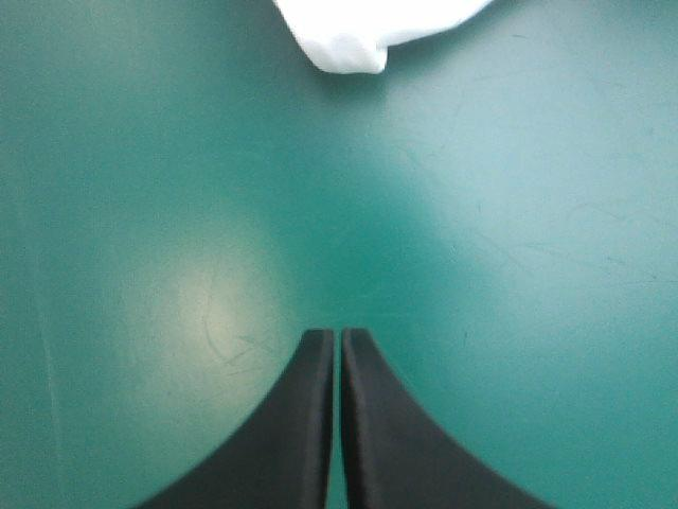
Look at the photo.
How far is point [224, 125] to the T-shirt seen at [356, 38]?
78 millimeters

The T-shirt seen at [356, 38] — depth?
211 millimeters

How far is point [608, 29] from where the picture was taken?
226 millimeters

